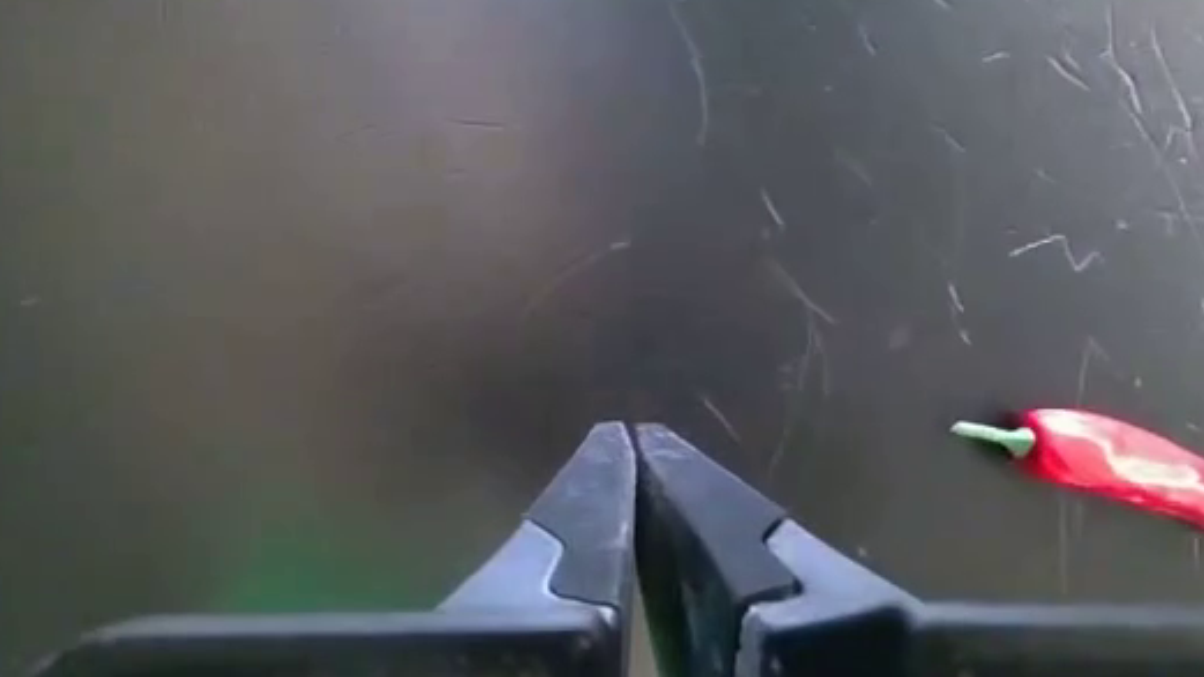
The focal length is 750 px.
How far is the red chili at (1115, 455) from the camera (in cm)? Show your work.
True size ≈ 1.5 cm
Opposite edges: (1102, 495), (1126, 425)
Size in the image = √((1126 - 1102)² + (495 - 425)²) = 74 px
Depth = focal length · true size / size in the image = 750 · 1.5 / 74 = 15.2 cm
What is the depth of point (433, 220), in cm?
15.5
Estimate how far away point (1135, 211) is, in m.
0.154
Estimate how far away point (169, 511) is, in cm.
15.5
